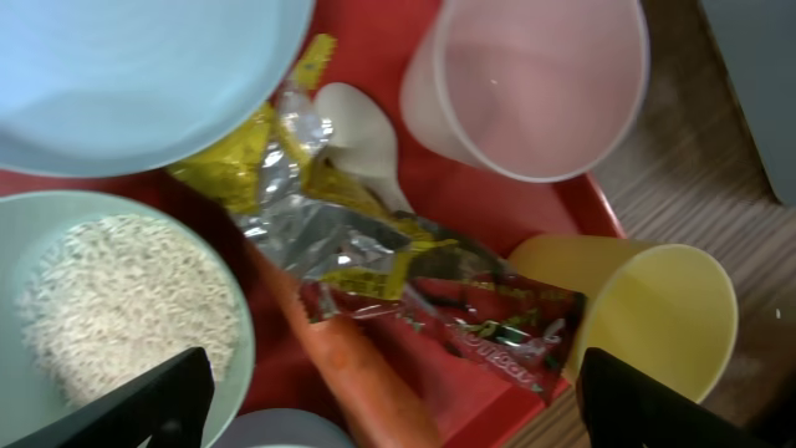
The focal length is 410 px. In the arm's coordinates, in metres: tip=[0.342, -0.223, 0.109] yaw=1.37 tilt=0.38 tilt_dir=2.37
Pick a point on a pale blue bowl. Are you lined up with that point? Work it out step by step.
Pale blue bowl: at (37, 213)
Where the gripper would land: (366, 301)
Gap right in the image ≈ -0.117 m
Gap up in the image ≈ 0.029 m
Image right, in the arm's axes = (cos(yaw), sin(yaw)) = (cos(1.37), sin(1.37)) = (0.199, 0.980)
Image up, in the arm's axes = (-sin(yaw), cos(yaw)) = (-0.980, 0.199)
Move = gap right * image right + gap up * image up = -0.117 * (0.199, 0.980) + 0.029 * (-0.980, 0.199) = (-0.052, -0.109) m
Target = tip + move = (0.342, -0.223) + (-0.052, -0.109) = (0.290, -0.332) m
Distance to move = sqrt((-0.052)^2 + (-0.109)^2) = 0.121 m
Lined up (within 0.02 m)? 0.121 >= 0.02, so no
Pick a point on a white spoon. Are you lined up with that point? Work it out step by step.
White spoon: at (363, 151)
Where the gripper would land: (366, 301)
Gap right in the image ≈ 0.006 m
Gap up in the image ≈ 0.055 m
Image right, in the arm's axes = (cos(yaw), sin(yaw)) = (cos(1.37), sin(1.37)) = (0.199, 0.980)
Image up, in the arm's axes = (-sin(yaw), cos(yaw)) = (-0.980, 0.199)
Move = gap right * image right + gap up * image up = 0.006 * (0.199, 0.980) + 0.055 * (-0.980, 0.199) = (-0.053, 0.017) m
Target = tip + move = (0.342, -0.223) + (-0.053, 0.017) = (0.289, -0.206) m
Distance to move = sqrt((-0.053)^2 + 0.017^2) = 0.056 m
Lined up (within 0.02 m)? 0.056 >= 0.02, so no
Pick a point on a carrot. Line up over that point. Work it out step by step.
Carrot: at (391, 422)
Where the gripper would land: (366, 301)
Gap right in the image ≈ 0.015 m
Gap up in the image ≈ -0.070 m
Image right, in the arm's axes = (cos(yaw), sin(yaw)) = (cos(1.37), sin(1.37)) = (0.199, 0.980)
Image up, in the arm's axes = (-sin(yaw), cos(yaw)) = (-0.980, 0.199)
Move = gap right * image right + gap up * image up = 0.015 * (0.199, 0.980) + (-0.070) * (-0.980, 0.199) = (0.072, 0.001) m
Target = tip + move = (0.342, -0.223) + (0.072, 0.001) = (0.414, -0.222) m
Distance to move = sqrt(0.072^2 + 0.001^2) = 0.072 m
Lined up before the move (within 0.02 m)? 0.072 >= 0.02, so no
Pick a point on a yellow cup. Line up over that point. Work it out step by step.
Yellow cup: at (656, 286)
Where the gripper would land: (366, 301)
Gap right in the image ≈ 0.135 m
Gap up in the image ≈ -0.005 m (measured in the arm's xy plane; from this camera angle, the point appears above the landing spot)
Image right, in the arm's axes = (cos(yaw), sin(yaw)) = (cos(1.37), sin(1.37)) = (0.199, 0.980)
Image up, in the arm's axes = (-sin(yaw), cos(yaw)) = (-0.980, 0.199)
Move = gap right * image right + gap up * image up = 0.135 * (0.199, 0.980) + (-0.005) * (-0.980, 0.199) = (0.032, 0.131) m
Target = tip + move = (0.342, -0.223) + (0.032, 0.131) = (0.374, -0.092) m
Distance to move = sqrt(0.032^2 + 0.131^2) = 0.135 m
Lined up before the move (within 0.02 m)? 0.135 >= 0.02, so no
